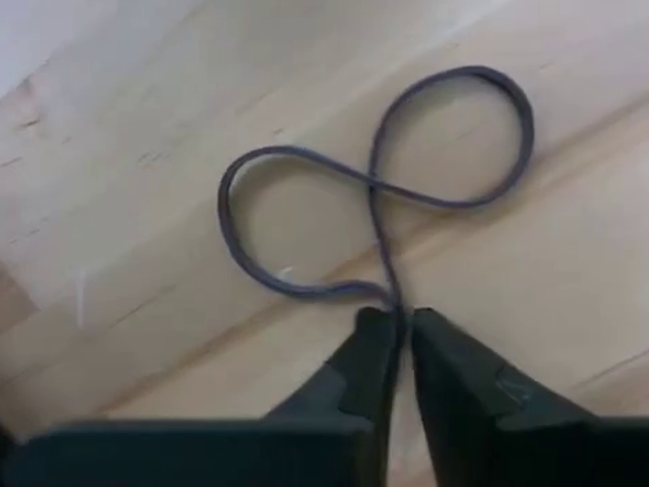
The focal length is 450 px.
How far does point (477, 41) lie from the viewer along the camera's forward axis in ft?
0.293

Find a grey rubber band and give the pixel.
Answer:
[373,190]

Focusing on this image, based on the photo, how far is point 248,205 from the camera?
0.346ft

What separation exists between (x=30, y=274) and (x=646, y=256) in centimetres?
14.9

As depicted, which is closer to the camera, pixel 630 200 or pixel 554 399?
pixel 554 399

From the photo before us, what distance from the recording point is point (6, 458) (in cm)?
12.9

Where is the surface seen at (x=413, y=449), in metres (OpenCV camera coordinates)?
(0.024, 0.055, 0.116)

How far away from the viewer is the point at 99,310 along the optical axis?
0.118 meters

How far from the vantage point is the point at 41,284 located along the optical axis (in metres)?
0.119

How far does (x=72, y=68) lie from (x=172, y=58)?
2.3cm

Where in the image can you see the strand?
(387, 288)

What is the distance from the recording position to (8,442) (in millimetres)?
132

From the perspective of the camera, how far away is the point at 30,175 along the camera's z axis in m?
0.112

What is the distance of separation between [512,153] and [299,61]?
0.050 metres

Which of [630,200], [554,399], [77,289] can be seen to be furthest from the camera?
[77,289]

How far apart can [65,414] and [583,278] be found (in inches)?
5.55

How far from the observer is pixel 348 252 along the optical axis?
105mm

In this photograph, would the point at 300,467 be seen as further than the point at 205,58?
No

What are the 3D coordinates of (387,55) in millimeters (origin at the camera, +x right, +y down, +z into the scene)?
(13, -39, 93)
